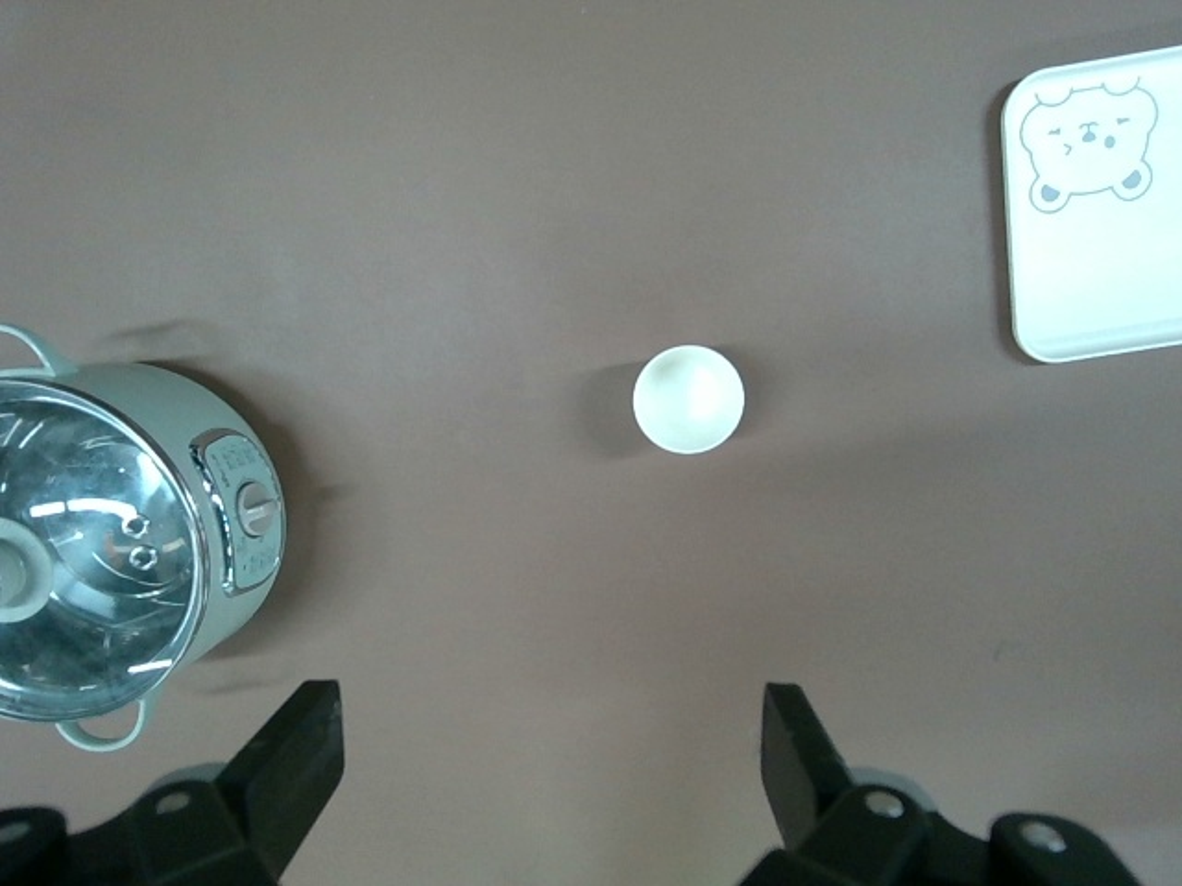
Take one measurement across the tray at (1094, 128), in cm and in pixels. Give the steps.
Real size ≈ 22.2 cm
Opposite edges: (1091, 63), (1091, 357)
Size in the image = 357 - 63 = 294 px
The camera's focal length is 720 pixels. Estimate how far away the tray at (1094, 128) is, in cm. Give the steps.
Distance = focal length × real size / size in the image = 720 × 22.2 / 294 = 54.4 cm
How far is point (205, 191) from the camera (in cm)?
56.7
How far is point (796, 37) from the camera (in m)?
0.542
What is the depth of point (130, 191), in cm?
56.8
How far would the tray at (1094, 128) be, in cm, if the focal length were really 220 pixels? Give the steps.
Distance = focal length × real size / size in the image = 220 × 22.2 / 294 = 16.6 cm
